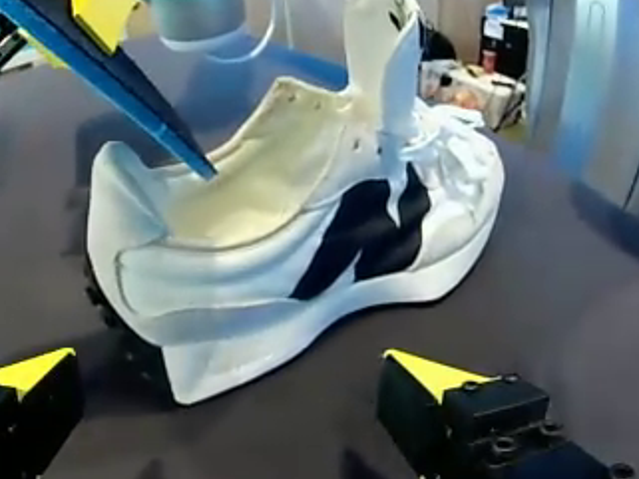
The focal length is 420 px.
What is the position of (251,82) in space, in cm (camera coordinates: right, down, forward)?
(-9.1, -22.2, 56.1)

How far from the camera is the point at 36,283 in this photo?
9.94 inches

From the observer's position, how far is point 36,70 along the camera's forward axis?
29.59 inches

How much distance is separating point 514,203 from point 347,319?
190 millimetres

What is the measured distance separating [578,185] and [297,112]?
0.301m

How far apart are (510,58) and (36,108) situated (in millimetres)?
2501

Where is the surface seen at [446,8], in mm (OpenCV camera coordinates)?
(988, -1586, 2592)

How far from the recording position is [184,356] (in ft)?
0.608

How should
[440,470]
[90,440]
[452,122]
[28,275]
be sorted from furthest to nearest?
[28,275]
[452,122]
[90,440]
[440,470]

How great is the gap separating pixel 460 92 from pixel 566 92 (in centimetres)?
170.9

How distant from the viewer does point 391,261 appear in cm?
22.4

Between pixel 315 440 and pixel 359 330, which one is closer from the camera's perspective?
pixel 315 440

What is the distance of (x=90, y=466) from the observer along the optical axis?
161mm

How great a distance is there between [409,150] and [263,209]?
0.303 ft

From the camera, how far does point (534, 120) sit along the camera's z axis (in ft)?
2.359

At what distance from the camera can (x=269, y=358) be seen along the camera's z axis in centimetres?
20.6

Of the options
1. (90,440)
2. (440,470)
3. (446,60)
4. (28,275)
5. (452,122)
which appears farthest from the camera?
(446,60)

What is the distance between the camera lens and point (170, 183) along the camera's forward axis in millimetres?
190

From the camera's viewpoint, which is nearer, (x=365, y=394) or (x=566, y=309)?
(x=365, y=394)

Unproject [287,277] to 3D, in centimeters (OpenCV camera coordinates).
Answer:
(-1.4, 1.7, 18.4)

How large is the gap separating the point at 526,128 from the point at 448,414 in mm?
830

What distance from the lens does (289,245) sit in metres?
0.175

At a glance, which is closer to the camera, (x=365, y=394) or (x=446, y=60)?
(x=365, y=394)
